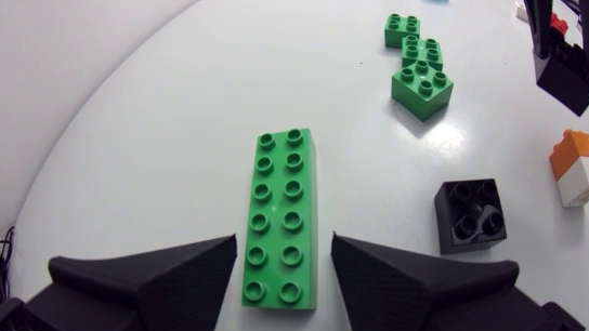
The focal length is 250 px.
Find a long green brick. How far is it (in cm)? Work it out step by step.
Pixel: (279, 216)
Endpoints: (247, 219), (316, 219)
Size in the image = 316 - 247 = 69 px
Actual size ~ 3.2 cm
Distance = focal length * actual size / size in the image = 250 * 3.2 / 69 = 11.6 cm
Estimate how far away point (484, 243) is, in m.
0.081
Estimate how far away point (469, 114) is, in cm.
12.8
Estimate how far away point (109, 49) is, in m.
0.395
